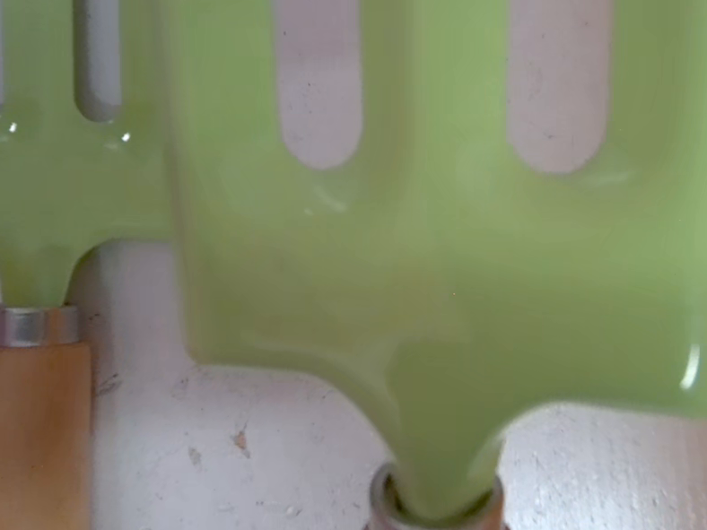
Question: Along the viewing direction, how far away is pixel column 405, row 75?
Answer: approx. 2.5 in

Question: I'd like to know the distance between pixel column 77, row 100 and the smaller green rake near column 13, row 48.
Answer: approx. 0.7 in

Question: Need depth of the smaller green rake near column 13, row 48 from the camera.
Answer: approx. 5.8 in

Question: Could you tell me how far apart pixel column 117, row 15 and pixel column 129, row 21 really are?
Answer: approx. 0.3 in

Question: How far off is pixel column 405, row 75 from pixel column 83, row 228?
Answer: approx. 4.2 in

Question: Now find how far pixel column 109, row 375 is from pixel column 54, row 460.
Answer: approx. 0.9 in

